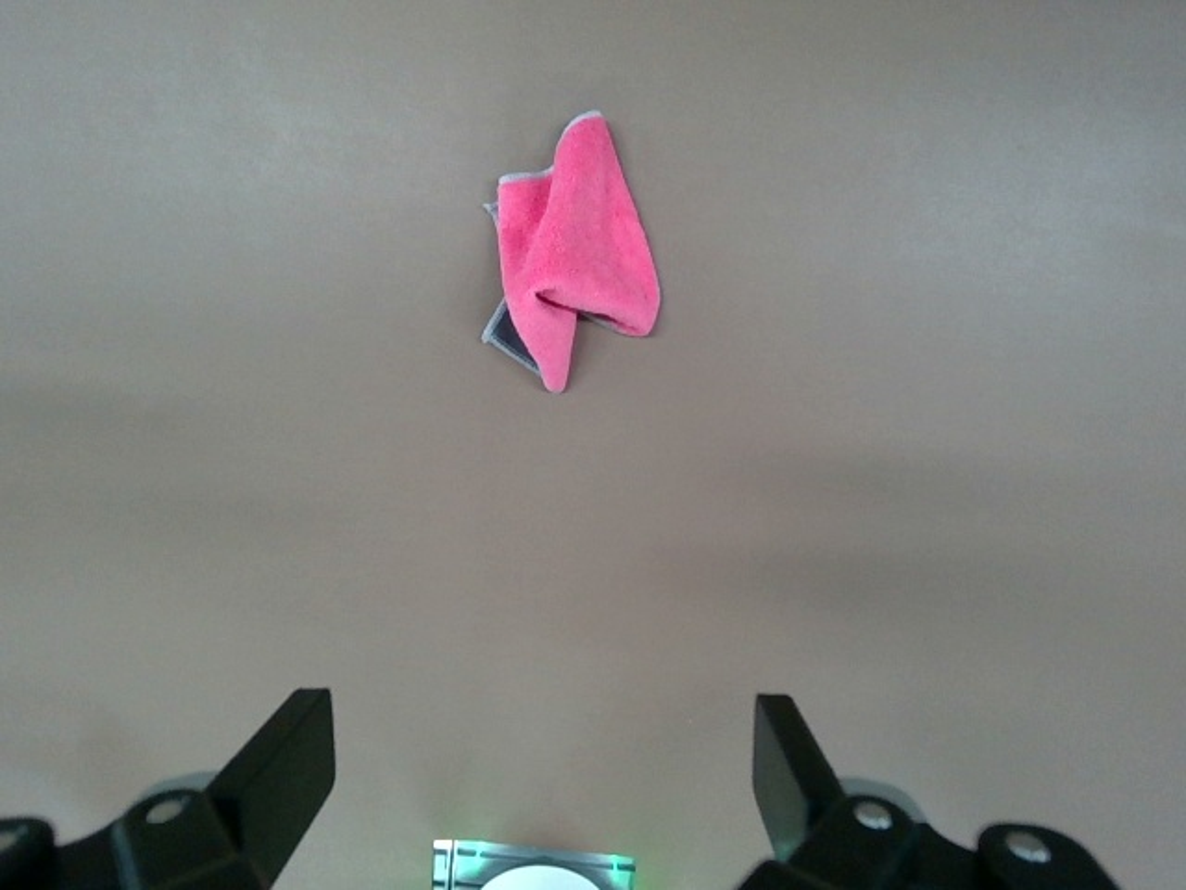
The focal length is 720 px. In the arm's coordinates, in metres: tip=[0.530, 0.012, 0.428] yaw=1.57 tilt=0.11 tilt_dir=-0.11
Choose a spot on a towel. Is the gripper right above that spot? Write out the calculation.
Towel: at (575, 253)
Spot straight below the gripper: (585, 404)
Offset right in the picture ≈ -0.004 m
Offset up in the picture ≈ 0.117 m
Picture right, in the arm's axes = (cos(yaw), sin(yaw)) = (cos(1.57), sin(1.57)) = (0.001, 1.000)
Picture up, in the arm's axes = (-sin(yaw), cos(yaw)) = (-1.000, 0.001)
Move = offset right × picture right + offset up × picture up = -0.004 × (0.001, 1.000) + 0.117 × (-1.000, 0.001) = (-0.117, -0.004) m
Goal = tip + move = (0.530, 0.012) + (-0.117, -0.004) = (0.413, 0.008) m
Length of the move = √((-0.117)² + (-0.004)²) = 0.117 m
Lined up (within 0.02 m)? 0.117 ≥ 0.02, so no
